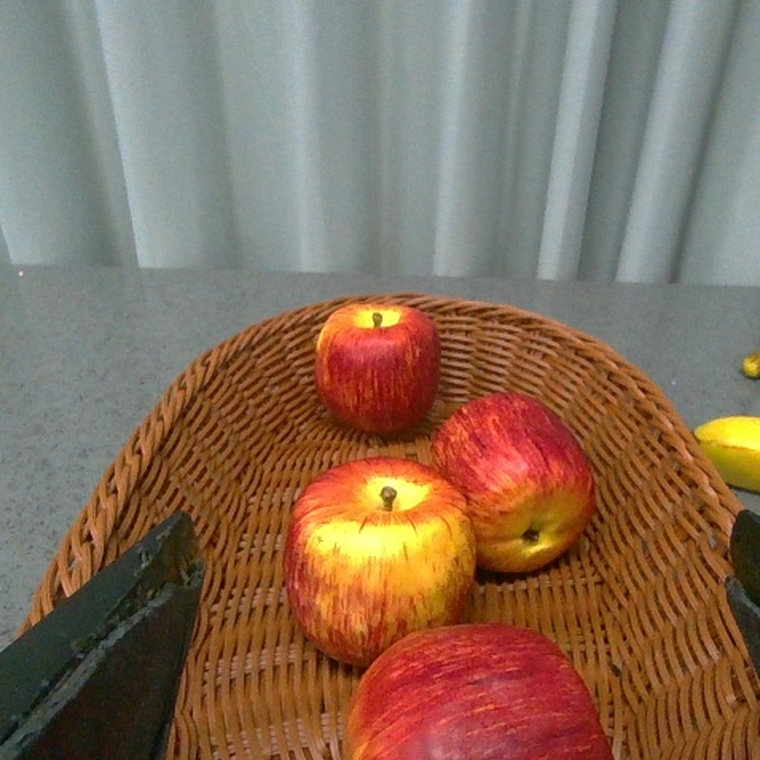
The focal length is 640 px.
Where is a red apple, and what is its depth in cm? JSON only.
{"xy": [472, 692], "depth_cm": 15.7}
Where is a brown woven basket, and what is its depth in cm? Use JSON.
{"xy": [239, 434], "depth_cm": 33.2}
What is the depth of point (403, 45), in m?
0.56
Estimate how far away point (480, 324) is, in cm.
38.9
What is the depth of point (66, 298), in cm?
57.1
